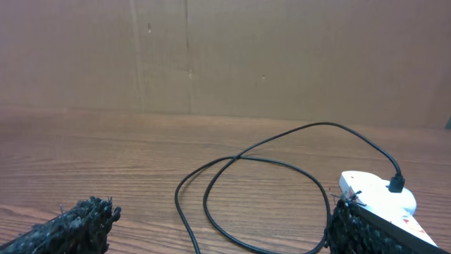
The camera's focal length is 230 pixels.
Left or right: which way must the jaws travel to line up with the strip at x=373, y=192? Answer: Right
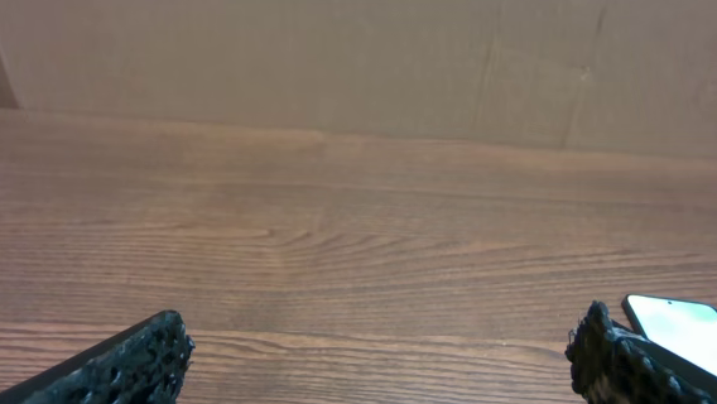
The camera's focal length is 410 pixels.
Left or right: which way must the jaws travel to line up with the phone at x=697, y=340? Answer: Right
